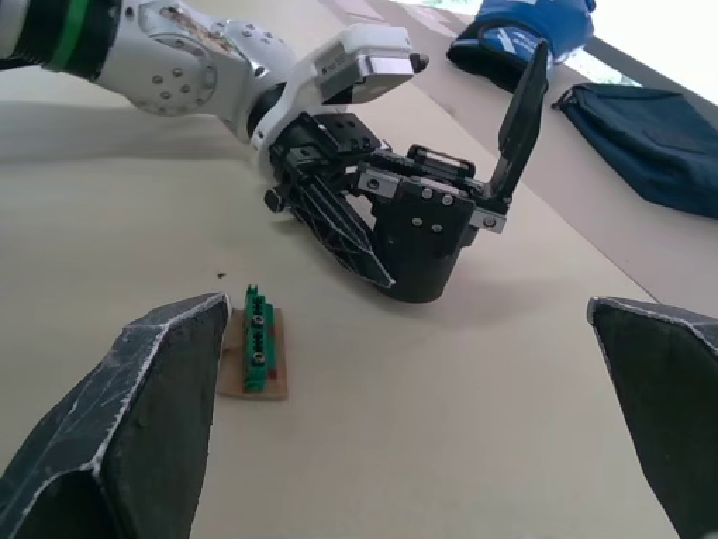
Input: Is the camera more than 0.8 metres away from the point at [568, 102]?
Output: No
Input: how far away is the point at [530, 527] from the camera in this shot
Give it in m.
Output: 0.222 metres
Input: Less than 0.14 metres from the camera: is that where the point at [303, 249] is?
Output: No
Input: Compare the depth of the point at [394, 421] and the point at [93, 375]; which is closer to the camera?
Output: The point at [93, 375]
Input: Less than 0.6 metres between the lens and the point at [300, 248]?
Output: Yes
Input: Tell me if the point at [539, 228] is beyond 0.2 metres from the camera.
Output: Yes
